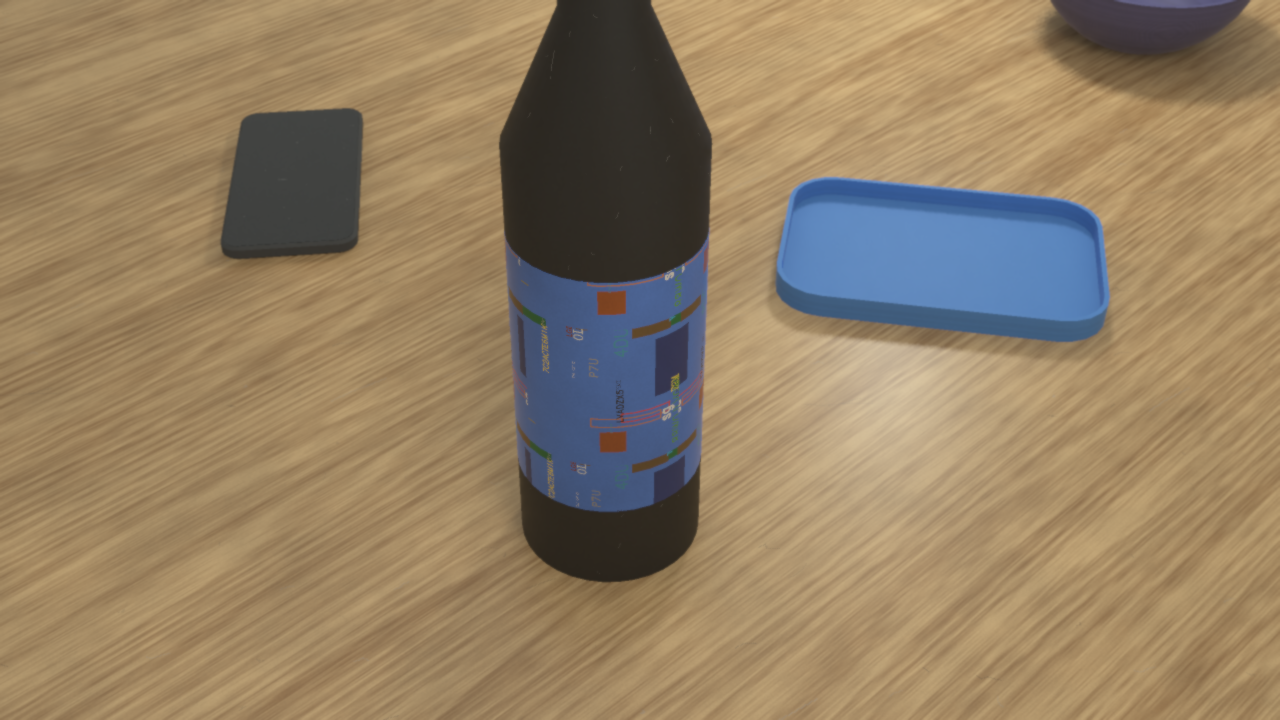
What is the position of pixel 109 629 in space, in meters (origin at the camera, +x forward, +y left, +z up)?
(0.611, 0.211, -0.107)

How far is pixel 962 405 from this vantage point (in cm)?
72.4

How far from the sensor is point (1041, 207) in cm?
84.8

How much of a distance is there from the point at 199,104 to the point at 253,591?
42.8 centimetres

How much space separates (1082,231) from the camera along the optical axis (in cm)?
83.7

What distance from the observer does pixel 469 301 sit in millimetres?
789

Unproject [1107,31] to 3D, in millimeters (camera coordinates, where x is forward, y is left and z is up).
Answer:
(980, -298, 209)

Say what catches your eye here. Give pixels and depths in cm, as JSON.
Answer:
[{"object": "tray", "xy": [944, 259], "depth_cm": 81.5}]

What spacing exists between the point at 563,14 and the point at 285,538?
0.27 m

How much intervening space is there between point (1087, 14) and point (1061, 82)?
0.150 feet

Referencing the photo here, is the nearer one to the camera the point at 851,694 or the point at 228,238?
the point at 851,694

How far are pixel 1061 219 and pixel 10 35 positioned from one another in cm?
69.2

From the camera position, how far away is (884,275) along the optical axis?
2.634ft

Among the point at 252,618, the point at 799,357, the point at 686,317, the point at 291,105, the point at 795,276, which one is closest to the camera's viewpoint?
the point at 686,317

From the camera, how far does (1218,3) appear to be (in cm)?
95.2

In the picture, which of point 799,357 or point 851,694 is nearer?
point 851,694

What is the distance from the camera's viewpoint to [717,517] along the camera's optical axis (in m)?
0.66

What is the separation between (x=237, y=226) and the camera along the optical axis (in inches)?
32.62
